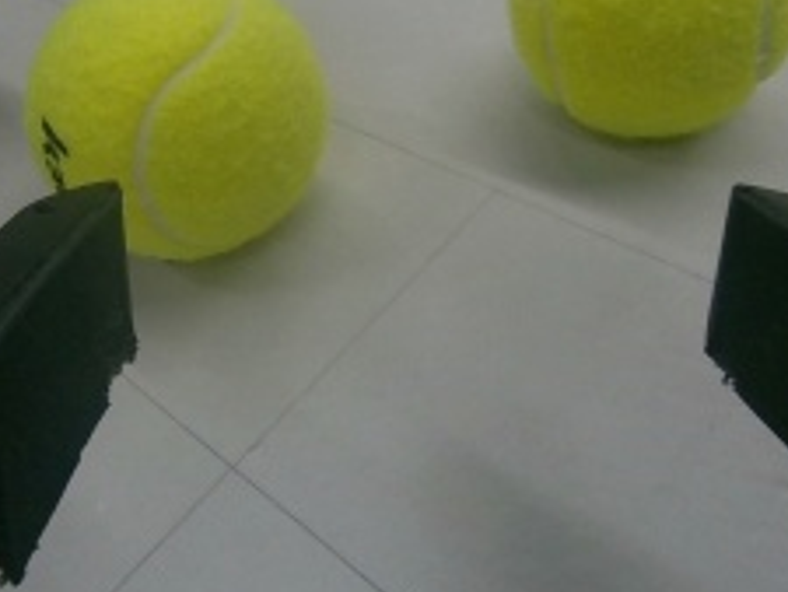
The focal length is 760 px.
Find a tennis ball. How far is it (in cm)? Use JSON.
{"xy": [176, 110], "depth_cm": 14.6}
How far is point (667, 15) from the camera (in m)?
0.16
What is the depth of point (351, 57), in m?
0.24
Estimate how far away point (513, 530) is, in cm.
13.2
